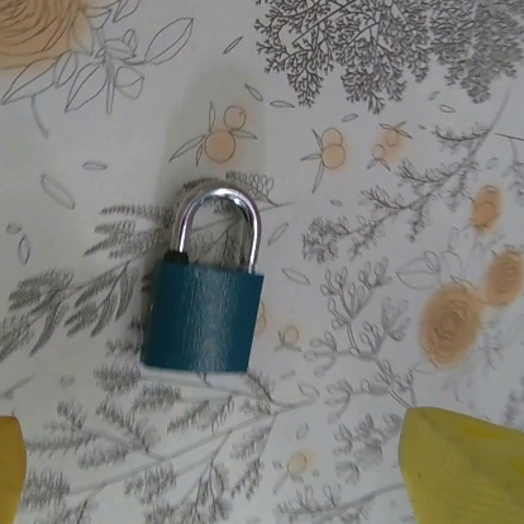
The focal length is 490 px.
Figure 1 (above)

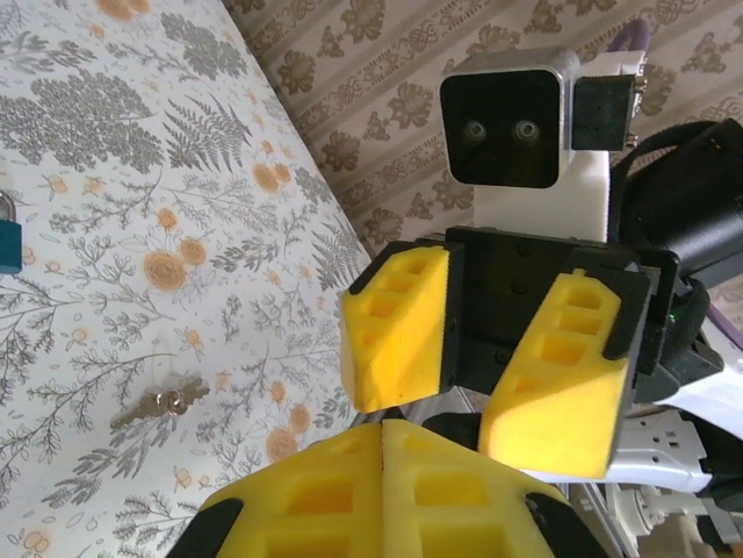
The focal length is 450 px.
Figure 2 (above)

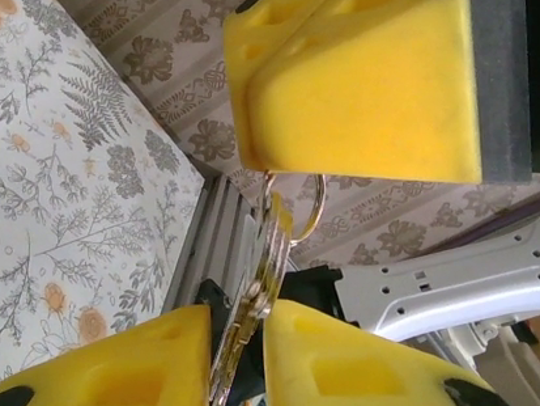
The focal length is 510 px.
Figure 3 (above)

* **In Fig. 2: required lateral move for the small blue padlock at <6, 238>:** Left
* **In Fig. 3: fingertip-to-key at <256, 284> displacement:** 0.003 m to the right, 0.015 m up and 0.005 m back
